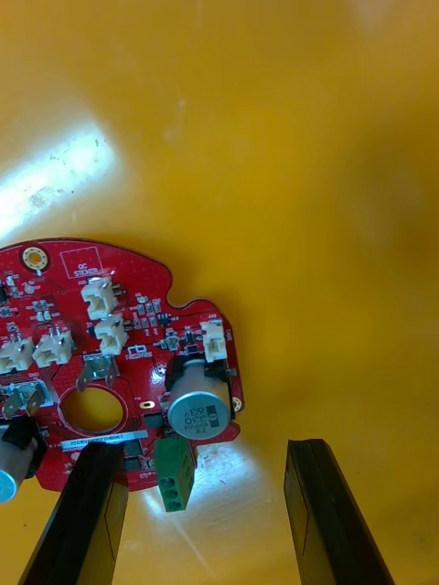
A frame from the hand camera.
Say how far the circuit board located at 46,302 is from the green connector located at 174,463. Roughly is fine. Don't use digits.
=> Two inches
